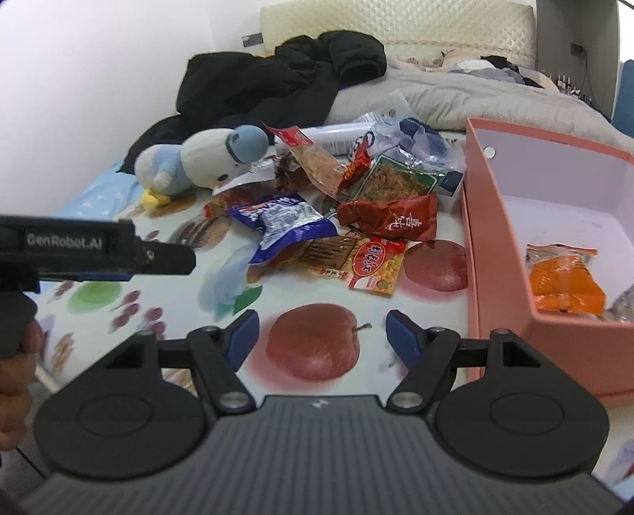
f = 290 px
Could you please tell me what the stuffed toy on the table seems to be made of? It seems to be made of soft plush fabric.
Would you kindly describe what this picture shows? A black gripper faces a fruit-patterned table holding a pile of packaged snacks, a plush toy and an open pink box, with a bed in the background.
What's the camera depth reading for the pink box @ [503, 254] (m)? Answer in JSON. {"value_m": 0.160}
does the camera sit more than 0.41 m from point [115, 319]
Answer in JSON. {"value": false}
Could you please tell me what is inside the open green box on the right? The open box on the right is pink rather than green, and it has an orange packet inside.
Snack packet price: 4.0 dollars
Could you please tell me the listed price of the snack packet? 4.0 dollars
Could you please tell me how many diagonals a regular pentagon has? A regular pentagon has five diagonals.
